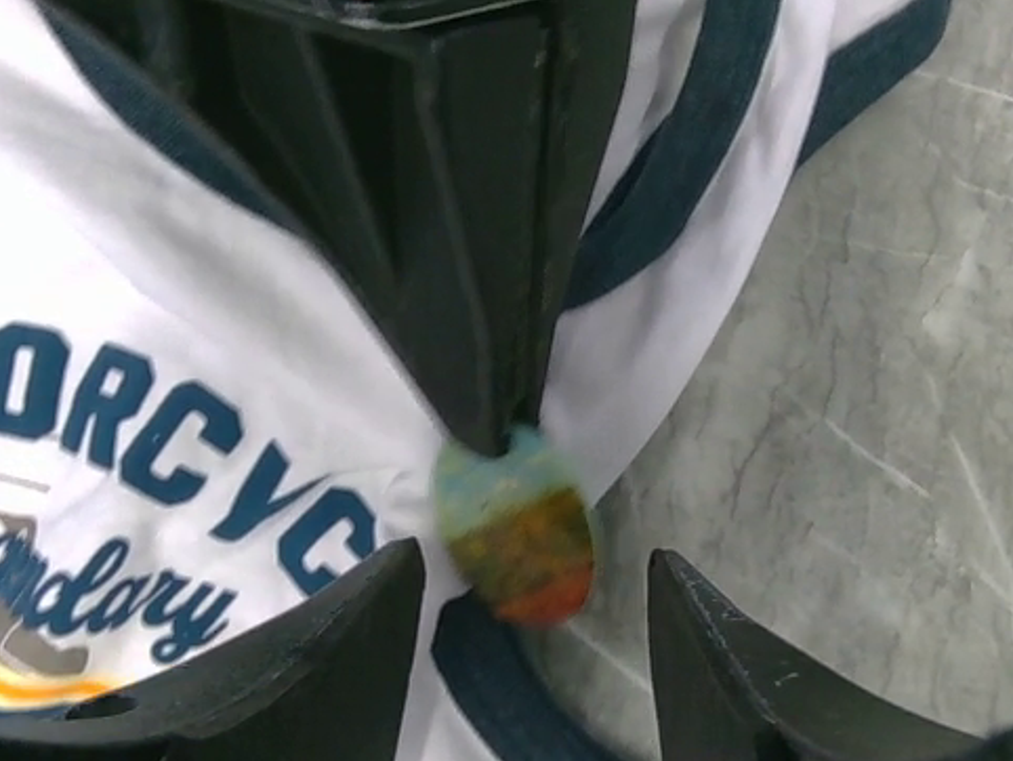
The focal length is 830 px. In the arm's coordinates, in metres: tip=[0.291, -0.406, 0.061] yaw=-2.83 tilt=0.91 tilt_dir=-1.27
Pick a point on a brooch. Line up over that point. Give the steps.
Brooch: at (520, 528)
Going straight down, the gripper lands at: (533, 560)
Error right in the image ≈ -0.002 m
Error up in the image ≈ 0.006 m
Image right, in the arm's axes = (cos(yaw), sin(yaw)) = (cos(-2.83), sin(-2.83)) = (-0.952, -0.307)
Image up, in the arm's axes = (-sin(yaw), cos(yaw)) = (0.307, -0.952)
Move = error right · image right + error up · image up = -0.002 · (-0.952, -0.307) + 0.006 · (0.307, -0.952) = (0.004, -0.005) m
Goal = tip + move = (0.291, -0.406) + (0.004, -0.005) = (0.295, -0.411) m
Distance to move = √(0.004² + (-0.005)²) = 0.006 m
Lined up already (within 0.02 m)? 0.006 < 0.02, so yes
